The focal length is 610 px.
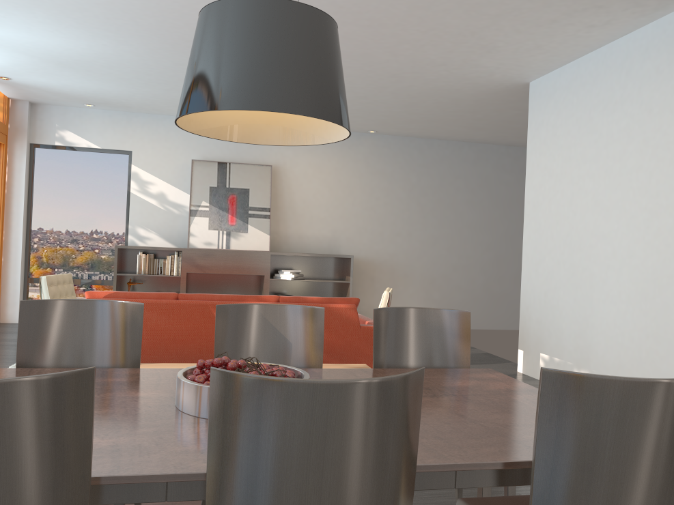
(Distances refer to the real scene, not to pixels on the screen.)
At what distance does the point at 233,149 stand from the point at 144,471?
8.32 meters

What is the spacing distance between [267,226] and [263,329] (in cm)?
650

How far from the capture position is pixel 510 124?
28.5ft

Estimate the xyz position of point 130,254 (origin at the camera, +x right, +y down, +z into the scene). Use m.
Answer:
(-3.02, 0.03, 8.86)

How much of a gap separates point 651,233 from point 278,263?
5.72 metres

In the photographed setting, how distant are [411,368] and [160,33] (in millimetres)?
4195

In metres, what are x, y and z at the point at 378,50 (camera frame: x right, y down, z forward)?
(0.40, -1.92, 5.74)

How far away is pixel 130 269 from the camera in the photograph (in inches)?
349

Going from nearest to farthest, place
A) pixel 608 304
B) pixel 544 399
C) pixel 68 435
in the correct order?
pixel 68 435 → pixel 544 399 → pixel 608 304

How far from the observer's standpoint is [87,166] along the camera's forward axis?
8927 mm

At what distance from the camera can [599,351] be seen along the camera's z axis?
5.27 meters

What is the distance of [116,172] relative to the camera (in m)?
9.02

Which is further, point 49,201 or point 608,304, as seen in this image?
point 49,201

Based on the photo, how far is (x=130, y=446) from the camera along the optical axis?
1.50 meters

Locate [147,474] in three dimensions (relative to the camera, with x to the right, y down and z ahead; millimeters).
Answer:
(-417, 488, 1333)

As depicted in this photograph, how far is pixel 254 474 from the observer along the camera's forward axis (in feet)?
3.99

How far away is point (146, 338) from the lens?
4461 mm

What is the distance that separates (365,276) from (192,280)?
110 inches

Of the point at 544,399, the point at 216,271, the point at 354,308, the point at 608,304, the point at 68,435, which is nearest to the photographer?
the point at 68,435

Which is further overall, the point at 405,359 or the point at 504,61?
the point at 504,61

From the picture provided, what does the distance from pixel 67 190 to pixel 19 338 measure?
713cm

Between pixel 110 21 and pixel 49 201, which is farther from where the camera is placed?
pixel 49 201

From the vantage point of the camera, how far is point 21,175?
855 cm
